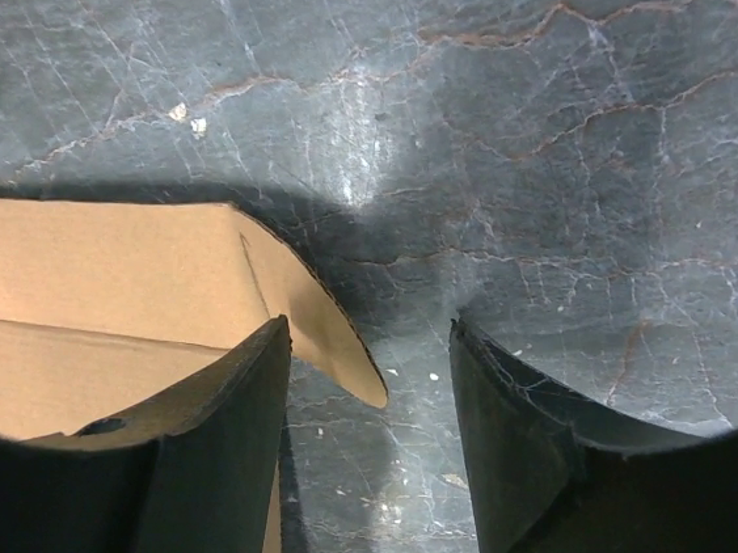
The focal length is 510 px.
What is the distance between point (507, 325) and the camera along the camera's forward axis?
14.6 cm

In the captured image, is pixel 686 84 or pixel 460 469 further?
pixel 460 469

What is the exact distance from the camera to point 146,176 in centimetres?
16.2

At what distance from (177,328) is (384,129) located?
0.107 metres

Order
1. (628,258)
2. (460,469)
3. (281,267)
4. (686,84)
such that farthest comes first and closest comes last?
(460,469) → (281,267) → (628,258) → (686,84)

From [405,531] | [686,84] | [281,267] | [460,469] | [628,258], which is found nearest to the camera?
[686,84]

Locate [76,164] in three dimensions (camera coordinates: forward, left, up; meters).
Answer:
(0.169, 0.097, 0.037)

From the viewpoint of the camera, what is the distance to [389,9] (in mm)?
116

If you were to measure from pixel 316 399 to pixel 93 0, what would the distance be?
0.140 m

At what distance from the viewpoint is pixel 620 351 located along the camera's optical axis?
0.455 feet

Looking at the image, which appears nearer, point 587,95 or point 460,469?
point 587,95

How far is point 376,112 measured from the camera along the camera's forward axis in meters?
0.129

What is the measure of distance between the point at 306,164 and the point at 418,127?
0.034 m

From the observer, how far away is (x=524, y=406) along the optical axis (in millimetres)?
84

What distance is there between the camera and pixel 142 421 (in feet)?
0.254

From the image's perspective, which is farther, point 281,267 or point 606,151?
point 281,267

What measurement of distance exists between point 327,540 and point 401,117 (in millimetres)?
188

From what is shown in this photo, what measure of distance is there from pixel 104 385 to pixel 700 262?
0.212 m

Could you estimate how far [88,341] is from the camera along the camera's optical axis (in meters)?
0.202

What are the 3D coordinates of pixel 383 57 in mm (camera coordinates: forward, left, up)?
(122, -3, 53)

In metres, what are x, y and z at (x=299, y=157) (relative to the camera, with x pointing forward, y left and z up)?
(0.142, 0.019, 0.033)

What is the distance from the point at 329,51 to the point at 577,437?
103mm

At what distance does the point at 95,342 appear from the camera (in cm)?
20.1
